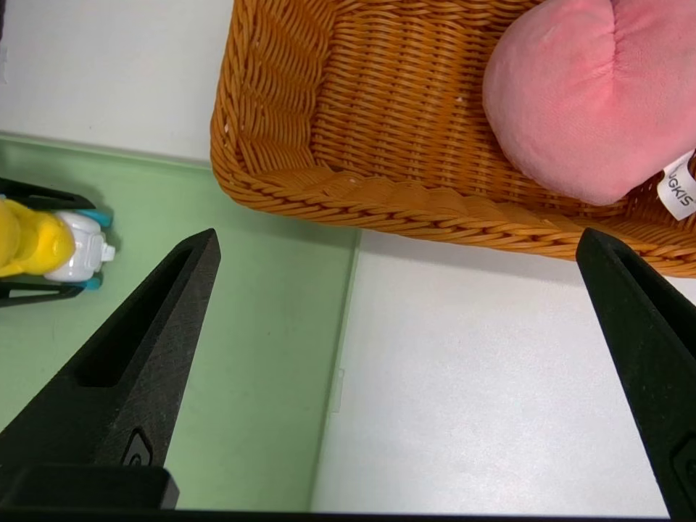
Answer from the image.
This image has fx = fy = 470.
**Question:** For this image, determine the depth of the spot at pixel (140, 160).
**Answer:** Around 35.8 centimetres.

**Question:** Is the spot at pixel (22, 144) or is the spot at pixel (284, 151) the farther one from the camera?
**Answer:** The spot at pixel (22, 144).

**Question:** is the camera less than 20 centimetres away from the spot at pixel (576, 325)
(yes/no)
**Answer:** No.

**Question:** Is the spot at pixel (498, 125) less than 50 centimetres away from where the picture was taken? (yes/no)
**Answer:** Yes.

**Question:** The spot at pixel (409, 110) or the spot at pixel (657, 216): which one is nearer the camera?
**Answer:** The spot at pixel (657, 216).

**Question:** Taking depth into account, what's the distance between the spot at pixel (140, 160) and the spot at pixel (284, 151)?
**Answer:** Around 12.9 centimetres.

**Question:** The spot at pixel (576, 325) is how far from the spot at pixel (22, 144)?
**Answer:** Around 43.5 centimetres.

